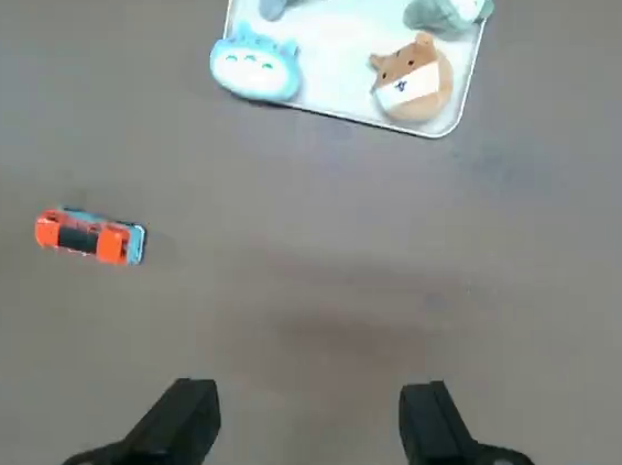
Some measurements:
Measured across, the bus seen at (90, 235) comes to 0.055 m.
